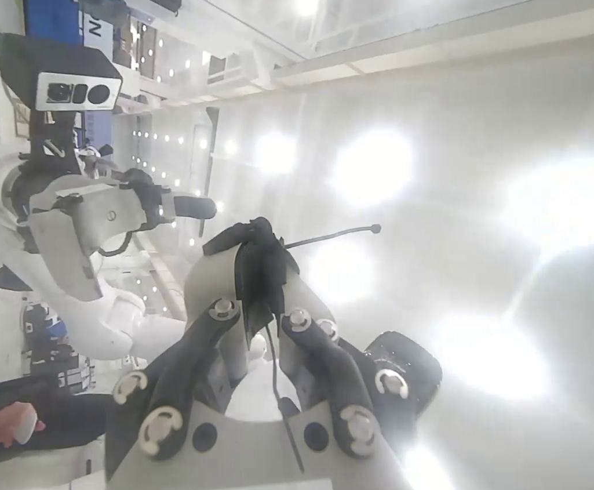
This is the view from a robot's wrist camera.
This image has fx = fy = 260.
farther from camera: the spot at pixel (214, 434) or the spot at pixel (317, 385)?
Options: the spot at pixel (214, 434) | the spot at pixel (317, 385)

the spot at pixel (317, 385)

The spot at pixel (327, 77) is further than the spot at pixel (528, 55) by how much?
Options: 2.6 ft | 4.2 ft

4.2 ft

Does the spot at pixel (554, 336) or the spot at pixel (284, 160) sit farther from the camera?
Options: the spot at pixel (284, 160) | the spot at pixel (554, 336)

the spot at pixel (284, 160)

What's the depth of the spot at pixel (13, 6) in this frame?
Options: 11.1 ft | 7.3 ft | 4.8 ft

11.1 ft

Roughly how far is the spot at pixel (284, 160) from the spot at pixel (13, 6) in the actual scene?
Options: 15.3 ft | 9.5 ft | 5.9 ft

15.3 ft

